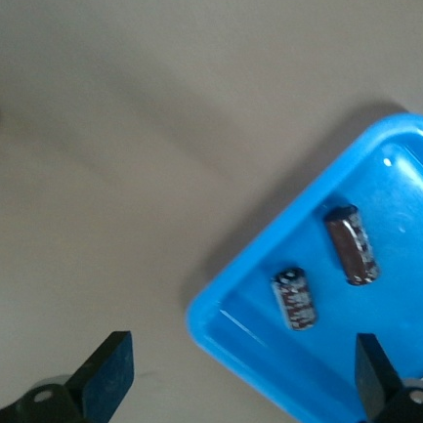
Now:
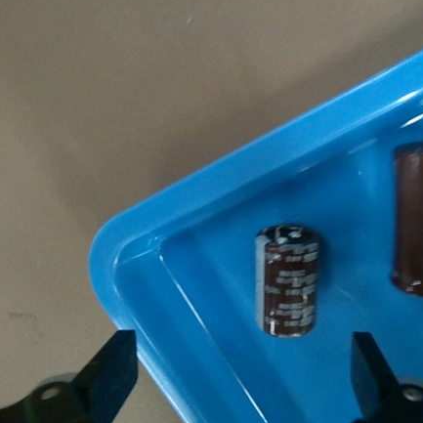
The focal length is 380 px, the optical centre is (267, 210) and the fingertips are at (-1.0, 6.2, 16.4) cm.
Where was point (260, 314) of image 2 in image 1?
[287, 321]
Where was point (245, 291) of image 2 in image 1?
[275, 312]
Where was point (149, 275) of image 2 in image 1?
[221, 323]
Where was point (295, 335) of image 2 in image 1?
[309, 326]
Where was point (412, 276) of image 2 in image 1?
[354, 277]
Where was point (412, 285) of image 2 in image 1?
[357, 281]
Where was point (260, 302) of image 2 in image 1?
[284, 315]
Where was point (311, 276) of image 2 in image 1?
[306, 294]
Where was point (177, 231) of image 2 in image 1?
[227, 293]
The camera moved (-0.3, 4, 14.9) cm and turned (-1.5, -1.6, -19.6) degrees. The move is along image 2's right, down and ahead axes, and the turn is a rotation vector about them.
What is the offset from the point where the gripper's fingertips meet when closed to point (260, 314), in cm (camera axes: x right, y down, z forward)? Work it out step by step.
Same point in image 1: (287, 321)
Lens distortion: small
Corrected for the turn = (287, 321) rotated by (1.5, 1.6, 19.6) degrees = (261, 313)
Parallax in x = 261 - 260 = 1 px, too small to triangulate
Estimated depth: about 17.3 cm
Right of the camera = (x - centre x) * depth / focal length = (260 - 267) * 17.3 / 380 = -0.3 cm
Down from the camera = (y - centre y) * depth / focal length = (314 - 210) * 17.3 / 380 = 4.7 cm
From the fingertips = (right, down, depth) - fingertips = (-0.3, 4.7, 17.3) - (-1.0, 6.2, 16.4) = (0.7, -1.5, 0.9) cm
Would closing now pinch that exact spot? maybe
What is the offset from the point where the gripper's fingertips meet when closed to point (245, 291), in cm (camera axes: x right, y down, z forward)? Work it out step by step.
Same point in image 1: (275, 312)
Lens distortion: small
Corrected for the turn = (275, 312) rotated by (1.5, 1.6, 19.6) degrees = (253, 300)
Parallax in y = 300 - 291 = 9 px, too small to triangulate
Estimated depth: about 20.2 cm
Right of the camera = (x - centre x) * depth / focal length = (245 - 267) * 20.2 / 380 = -1.2 cm
Down from the camera = (y - centre y) * depth / focal length = (291 - 210) * 20.2 / 380 = 4.3 cm
From the fingertips = (right, down, depth) - fingertips = (-1.2, 4.3, 20.2) - (-1.0, 6.2, 16.4) = (-0.2, -1.9, 3.8) cm
Would closing now pinch that exact spot? no
